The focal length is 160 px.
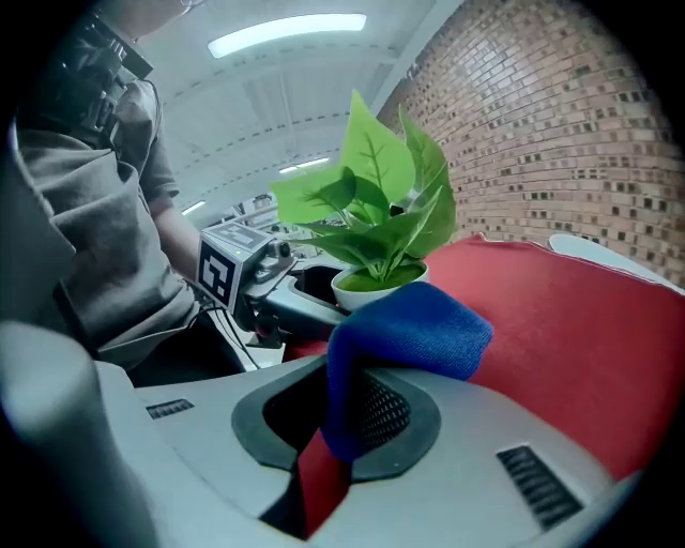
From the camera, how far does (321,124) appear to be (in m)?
2.76

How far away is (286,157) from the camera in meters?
3.95

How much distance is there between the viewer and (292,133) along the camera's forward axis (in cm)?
282.1

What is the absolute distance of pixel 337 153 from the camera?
174.23 inches

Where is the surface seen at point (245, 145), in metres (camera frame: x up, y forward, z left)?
(2.853, 2.713, 2.053)

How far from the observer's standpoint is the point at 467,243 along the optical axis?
1.406ft

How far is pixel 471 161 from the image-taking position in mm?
1068

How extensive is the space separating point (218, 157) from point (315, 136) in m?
2.34

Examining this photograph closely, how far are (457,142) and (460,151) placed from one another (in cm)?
9.4

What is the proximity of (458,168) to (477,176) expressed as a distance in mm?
249

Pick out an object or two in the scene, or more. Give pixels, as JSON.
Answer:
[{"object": "folded blue cloth", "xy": [404, 341]}]

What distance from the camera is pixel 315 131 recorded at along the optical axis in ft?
9.46

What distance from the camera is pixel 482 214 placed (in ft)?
3.90

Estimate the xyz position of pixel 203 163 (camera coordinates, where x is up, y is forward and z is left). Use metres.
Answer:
(2.576, 2.651, 3.119)
